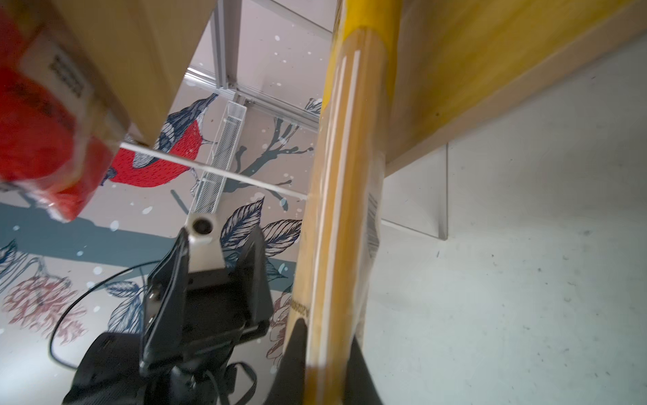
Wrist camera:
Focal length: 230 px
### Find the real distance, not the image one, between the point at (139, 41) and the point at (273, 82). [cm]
about 63.4 centimetres

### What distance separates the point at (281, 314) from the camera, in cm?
about 67.9 centimetres

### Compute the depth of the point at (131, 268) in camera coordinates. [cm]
about 57.8 centimetres

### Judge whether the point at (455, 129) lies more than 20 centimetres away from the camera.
no

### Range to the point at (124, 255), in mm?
about 579 millimetres

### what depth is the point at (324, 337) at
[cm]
about 6.8 centimetres

